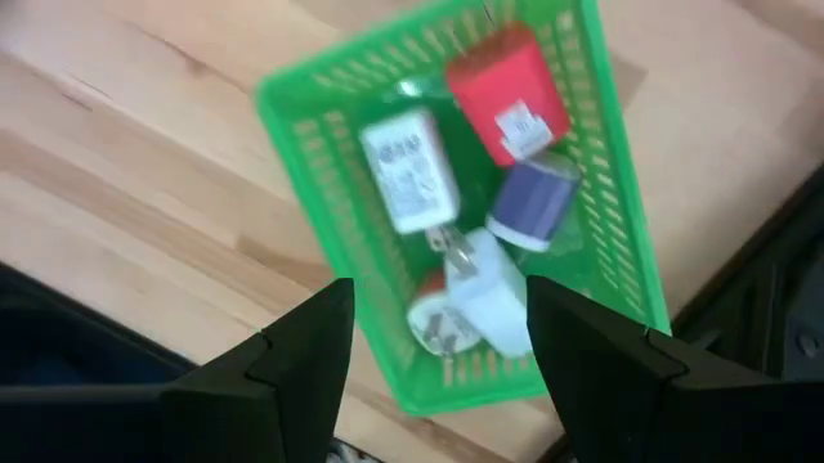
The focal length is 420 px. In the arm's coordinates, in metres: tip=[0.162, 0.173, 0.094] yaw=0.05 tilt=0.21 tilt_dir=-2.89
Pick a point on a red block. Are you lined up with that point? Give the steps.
Red block: pixel (511, 85)
Where the gripper would land: (474, 186)
Error right in the picture ≈ 0.012 m
Error up in the picture ≈ 0.049 m
Picture right, in the arm's axes = (cos(yaw), sin(yaw)) = (cos(0.05), sin(0.05)) = (0.999, 0.050)
Picture up, in the arm's axes = (-sin(yaw), cos(yaw)) = (-0.050, 0.999)
Move = error right × picture right + error up × picture up = 0.012 × (0.999, 0.050) + 0.049 × (-0.050, 0.999) = (0.010, 0.050) m
Goal = tip + move = (0.162, 0.173) + (0.010, 0.050) = (0.172, 0.223) m
Distance to move = √(0.010² + 0.050²) = 0.051 m
Lined up (within 0.02 m)? 0.051 ≥ 0.02, so no
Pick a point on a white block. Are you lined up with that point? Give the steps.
White block: pixel (411, 167)
Where the gripper would land: (474, 186)
Error right in the picture ≈ -0.023 m
Error up in the picture ≈ 0.017 m
Picture right, in the arm's axes = (cos(yaw), sin(yaw)) = (cos(0.05), sin(0.05)) = (0.999, 0.050)
Picture up, in the arm's axes = (-sin(yaw), cos(yaw)) = (-0.050, 0.999)
Move = error right × picture right + error up × picture up = -0.023 × (0.999, 0.050) + 0.017 × (-0.050, 0.999) = (-0.024, 0.016) m
Goal = tip + move = (0.162, 0.173) + (-0.024, 0.016) = (0.138, 0.189) m
Distance to move = √((-0.024)² + 0.016²) = 0.029 m
Lined up (within 0.02 m)? 0.029 ≥ 0.02, so no
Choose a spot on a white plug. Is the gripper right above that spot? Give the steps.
White plug: pixel (483, 299)
Where the gripper would land: (474, 186)
Error right in the picture ≈ 0.009 m
Error up in the picture ≈ -0.036 m
Picture right, in the arm's axes = (cos(yaw), sin(yaw)) = (cos(0.05), sin(0.05)) = (0.999, 0.050)
Picture up, in the arm's axes = (-sin(yaw), cos(yaw)) = (-0.050, 0.999)
Move = error right × picture right + error up × picture up = 0.009 × (0.999, 0.050) + (-0.036) × (-0.050, 0.999) = (0.011, -0.036) m
Goal = tip + move = (0.162, 0.173) + (0.011, -0.036) = (0.173, 0.137) m
Distance to move = √(0.011² + (-0.036)²) = 0.038 m
Lined up (within 0.02 m)? 0.038 ≥ 0.02, so no
